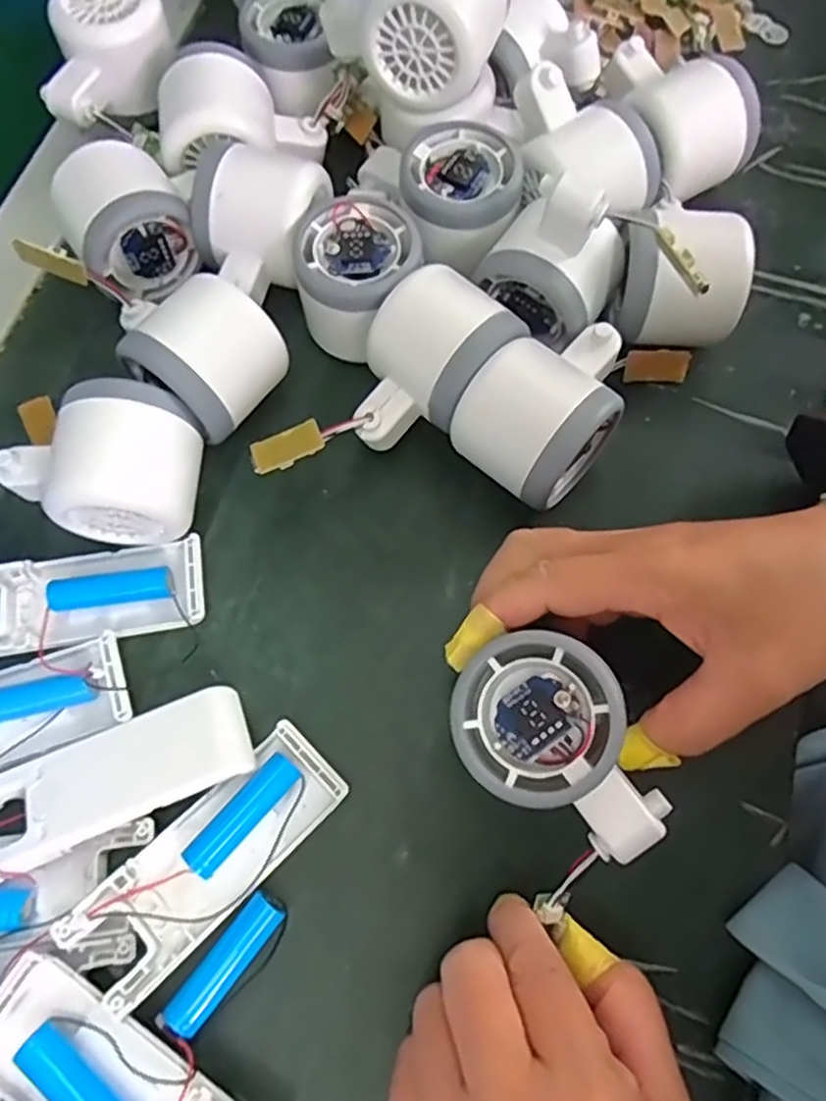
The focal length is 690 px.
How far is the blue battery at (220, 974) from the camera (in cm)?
25.6
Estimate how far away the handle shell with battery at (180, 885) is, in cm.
26.1
